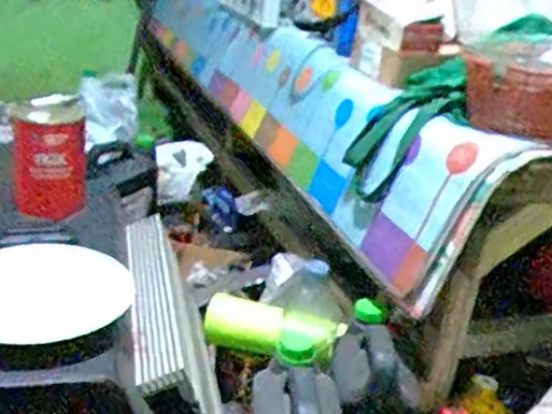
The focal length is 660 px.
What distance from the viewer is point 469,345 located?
0.956 metres

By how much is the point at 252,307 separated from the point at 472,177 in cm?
47.7

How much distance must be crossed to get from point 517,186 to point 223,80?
0.943 metres

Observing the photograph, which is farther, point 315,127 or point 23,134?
point 315,127

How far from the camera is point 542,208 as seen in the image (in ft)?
2.751

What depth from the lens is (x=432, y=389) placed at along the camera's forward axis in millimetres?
911

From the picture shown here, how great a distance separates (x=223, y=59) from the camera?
156.5cm

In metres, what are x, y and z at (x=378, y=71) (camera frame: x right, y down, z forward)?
(0.165, -0.220, 1.065)

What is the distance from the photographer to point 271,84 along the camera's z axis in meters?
1.279

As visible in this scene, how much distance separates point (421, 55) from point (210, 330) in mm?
550

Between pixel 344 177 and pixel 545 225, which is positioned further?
pixel 344 177

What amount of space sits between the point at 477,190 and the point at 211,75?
919 mm

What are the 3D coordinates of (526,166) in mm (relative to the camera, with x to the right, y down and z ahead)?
(295, -48, 778)

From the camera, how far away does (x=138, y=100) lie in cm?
204.8

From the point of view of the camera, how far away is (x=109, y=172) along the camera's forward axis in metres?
1.455

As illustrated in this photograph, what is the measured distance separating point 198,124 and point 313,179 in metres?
0.641

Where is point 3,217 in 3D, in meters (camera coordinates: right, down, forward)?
(-0.384, 0.015, 0.917)

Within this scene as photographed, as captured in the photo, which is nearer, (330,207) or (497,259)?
(497,259)

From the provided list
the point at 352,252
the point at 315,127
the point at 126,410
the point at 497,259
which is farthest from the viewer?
the point at 315,127

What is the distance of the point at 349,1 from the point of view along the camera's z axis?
120.3 cm

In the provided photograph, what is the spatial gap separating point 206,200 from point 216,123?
8.85 inches

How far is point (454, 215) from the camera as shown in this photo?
82.1 cm

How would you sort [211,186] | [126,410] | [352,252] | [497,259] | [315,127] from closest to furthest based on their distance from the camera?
[126,410]
[497,259]
[352,252]
[315,127]
[211,186]
